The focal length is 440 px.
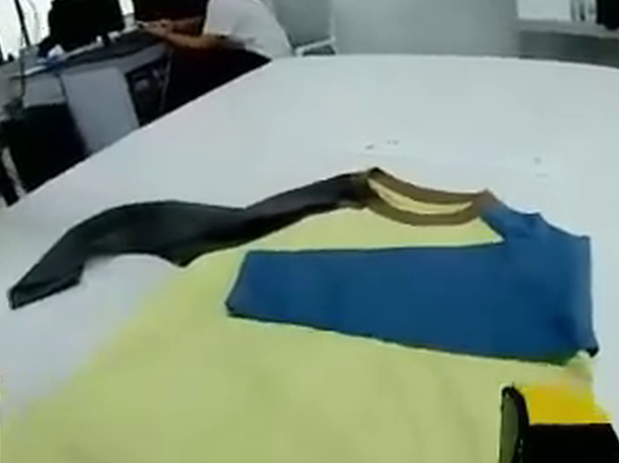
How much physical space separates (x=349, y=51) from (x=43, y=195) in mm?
2491

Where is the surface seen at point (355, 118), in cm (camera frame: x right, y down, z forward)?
(7.8, -18.3, 70.5)

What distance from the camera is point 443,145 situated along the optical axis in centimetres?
57.5

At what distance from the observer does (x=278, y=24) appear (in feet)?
6.960

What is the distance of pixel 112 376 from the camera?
0.973 ft

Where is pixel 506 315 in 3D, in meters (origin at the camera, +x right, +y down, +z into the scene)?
(0.148, 0.064, 0.303)

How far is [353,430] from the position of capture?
0.249 meters

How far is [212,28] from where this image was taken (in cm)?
198.9

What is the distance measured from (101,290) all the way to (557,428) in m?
0.401

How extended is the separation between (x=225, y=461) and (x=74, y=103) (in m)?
2.525

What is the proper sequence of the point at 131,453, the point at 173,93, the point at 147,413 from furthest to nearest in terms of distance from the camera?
the point at 173,93 → the point at 147,413 → the point at 131,453

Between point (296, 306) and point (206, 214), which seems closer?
point (296, 306)

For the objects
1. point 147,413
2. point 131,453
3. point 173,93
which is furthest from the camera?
point 173,93

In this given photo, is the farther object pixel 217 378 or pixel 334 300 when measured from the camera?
pixel 334 300

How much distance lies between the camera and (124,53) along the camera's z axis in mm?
2083

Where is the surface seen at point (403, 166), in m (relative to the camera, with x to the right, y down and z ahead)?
(0.118, -0.078, 0.534)

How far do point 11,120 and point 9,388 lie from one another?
8.721ft

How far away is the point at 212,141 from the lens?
0.693m

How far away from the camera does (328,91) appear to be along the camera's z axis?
0.853 m

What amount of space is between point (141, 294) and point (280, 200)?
16.9 cm

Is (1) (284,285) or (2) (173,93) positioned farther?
(2) (173,93)

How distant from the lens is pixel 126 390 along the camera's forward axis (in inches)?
11.22

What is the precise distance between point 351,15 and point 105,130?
1683 mm
